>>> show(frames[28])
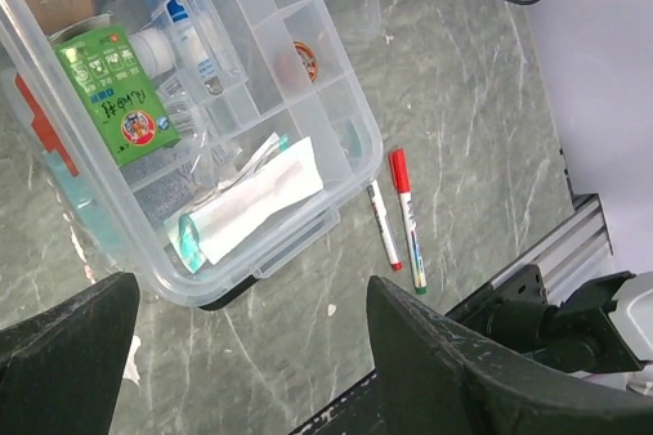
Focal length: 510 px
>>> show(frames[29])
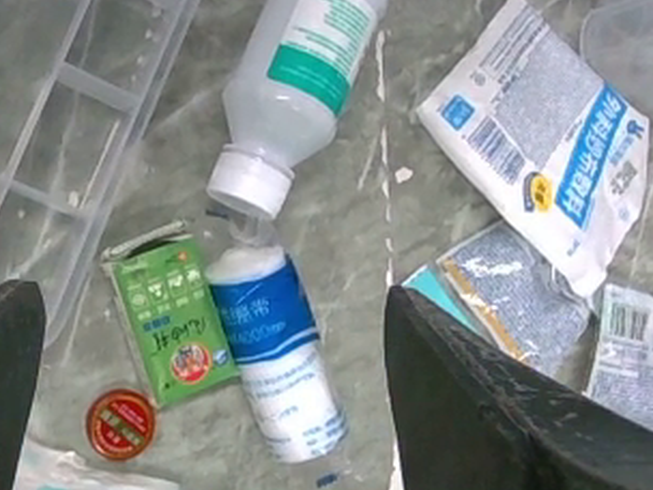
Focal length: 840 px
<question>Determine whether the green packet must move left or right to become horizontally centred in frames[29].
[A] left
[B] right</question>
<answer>B</answer>
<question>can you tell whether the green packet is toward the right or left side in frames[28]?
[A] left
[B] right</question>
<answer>A</answer>
